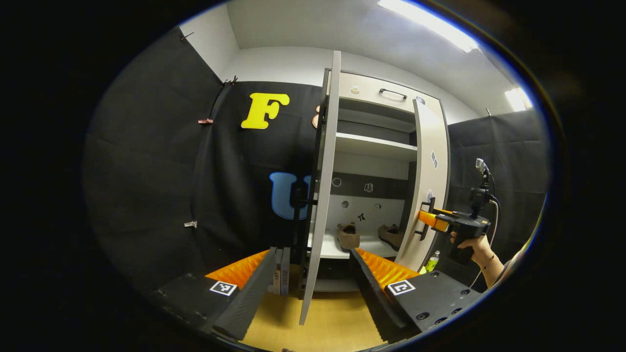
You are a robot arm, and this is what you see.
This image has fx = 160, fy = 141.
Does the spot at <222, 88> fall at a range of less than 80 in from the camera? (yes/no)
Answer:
yes
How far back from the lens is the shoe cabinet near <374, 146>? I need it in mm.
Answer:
551 mm
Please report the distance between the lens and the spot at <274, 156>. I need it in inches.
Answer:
35.9 in
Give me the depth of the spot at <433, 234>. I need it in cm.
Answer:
43.3 cm
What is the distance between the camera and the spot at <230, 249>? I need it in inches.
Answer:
34.3 in
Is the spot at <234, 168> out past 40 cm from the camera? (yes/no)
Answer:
yes
